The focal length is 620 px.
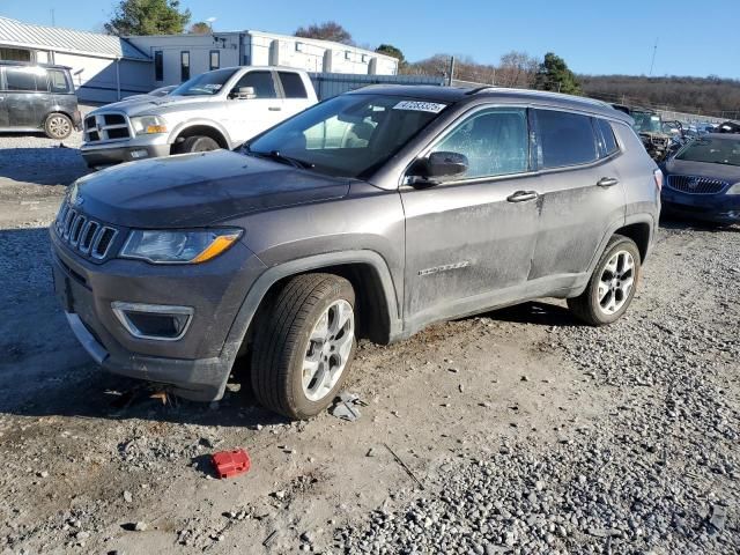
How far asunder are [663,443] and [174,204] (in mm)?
2990

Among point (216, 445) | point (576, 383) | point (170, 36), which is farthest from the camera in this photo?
point (170, 36)

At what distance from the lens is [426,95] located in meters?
4.21

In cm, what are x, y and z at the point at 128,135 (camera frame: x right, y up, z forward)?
(-353, 207, 903)

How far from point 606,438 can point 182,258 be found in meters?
2.55

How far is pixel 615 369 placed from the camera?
177 inches

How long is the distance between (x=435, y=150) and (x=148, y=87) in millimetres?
41236

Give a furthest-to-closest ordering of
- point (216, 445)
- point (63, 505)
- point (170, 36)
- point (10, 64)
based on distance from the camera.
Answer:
point (170, 36), point (10, 64), point (216, 445), point (63, 505)

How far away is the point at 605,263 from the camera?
5.00 metres

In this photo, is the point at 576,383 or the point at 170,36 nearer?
the point at 576,383

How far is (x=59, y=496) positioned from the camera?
2713 millimetres

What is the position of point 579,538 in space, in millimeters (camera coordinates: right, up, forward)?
(922, -1146, 2713)

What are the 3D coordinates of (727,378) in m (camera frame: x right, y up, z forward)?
(2.60, -0.73, 4.48)

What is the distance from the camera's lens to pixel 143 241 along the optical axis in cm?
290

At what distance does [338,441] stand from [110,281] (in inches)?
55.8

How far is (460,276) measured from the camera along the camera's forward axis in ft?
12.6

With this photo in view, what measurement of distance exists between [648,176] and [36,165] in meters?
11.2

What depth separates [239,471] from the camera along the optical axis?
297cm

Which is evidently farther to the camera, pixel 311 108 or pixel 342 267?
pixel 311 108

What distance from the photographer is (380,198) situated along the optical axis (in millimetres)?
3416

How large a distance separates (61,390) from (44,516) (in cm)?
111

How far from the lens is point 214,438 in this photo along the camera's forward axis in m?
3.23

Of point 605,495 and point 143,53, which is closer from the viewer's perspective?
point 605,495
